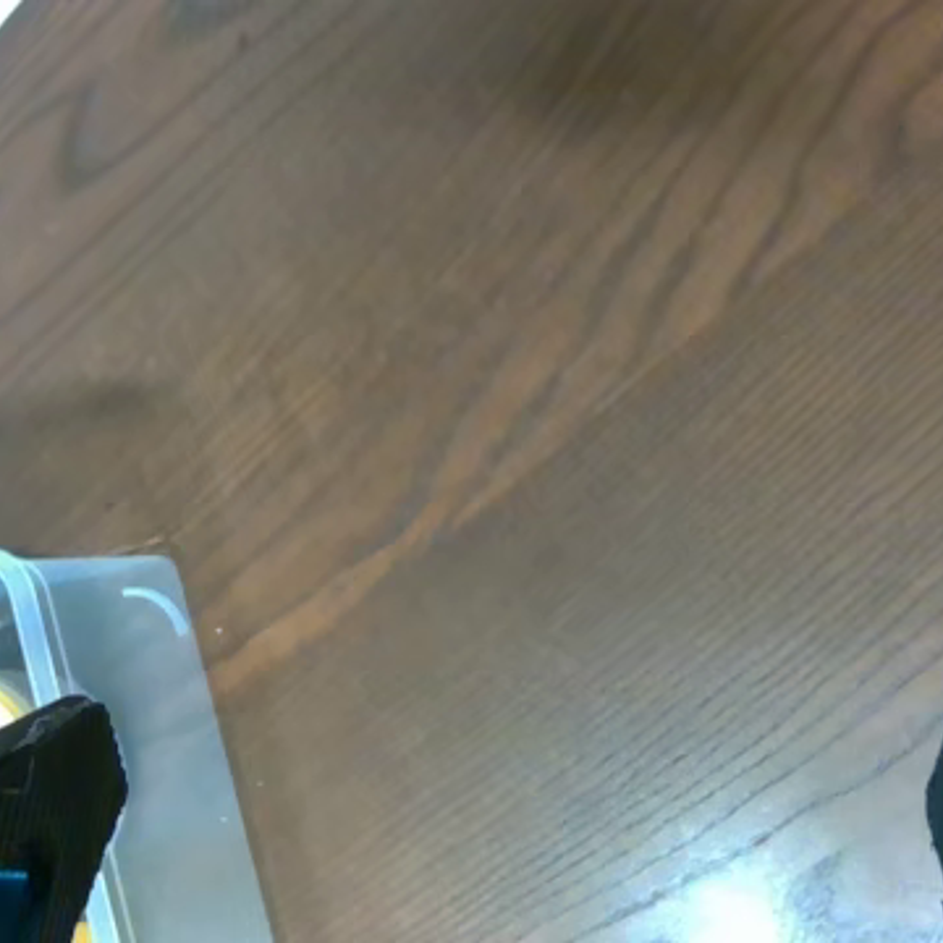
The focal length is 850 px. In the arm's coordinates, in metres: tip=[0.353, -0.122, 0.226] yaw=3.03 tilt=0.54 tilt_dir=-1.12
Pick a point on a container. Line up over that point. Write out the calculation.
Container: at (64, 624)
Where the gripper would land: (704, 576)
Gap right in the image ≈ -0.218 m
Gap up in the image ≈ -0.018 m
Image right, in the arm's axes = (cos(yaw), sin(yaw)) = (cos(3.03), sin(3.03)) = (-0.994, 0.111)
Image up, in the arm's axes = (-sin(yaw), cos(yaw)) = (-0.111, -0.994)
Move = gap right × image right + gap up × image up = -0.218 × (-0.994, 0.111) + (-0.018) × (-0.111, -0.994) = (0.219, -0.006) m
Target = tip + move = (0.353, -0.122) + (0.219, -0.006) = (0.572, -0.128) m
Length of the move = √(0.219² + (-0.006)²) = 0.219 m
Lined up already (within 0.02 m)? 0.219 ≥ 0.02, so no
